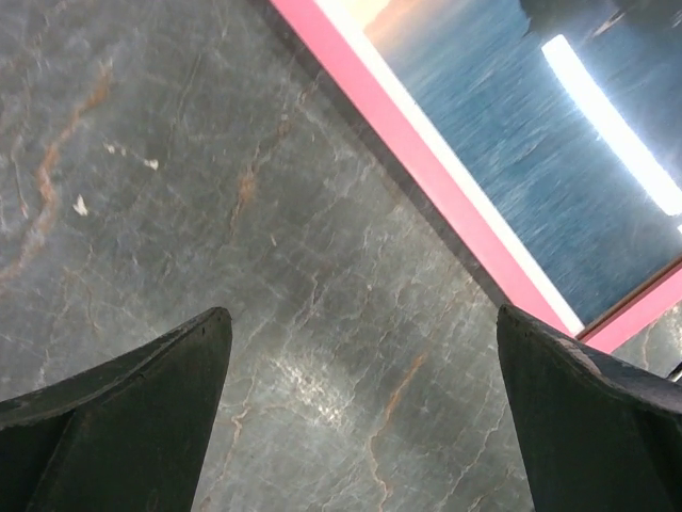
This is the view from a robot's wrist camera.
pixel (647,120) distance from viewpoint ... 35 centimeters
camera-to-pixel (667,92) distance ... 35 centimeters
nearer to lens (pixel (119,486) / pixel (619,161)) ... pixel (119,486)
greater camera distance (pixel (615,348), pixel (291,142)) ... pixel (615,348)
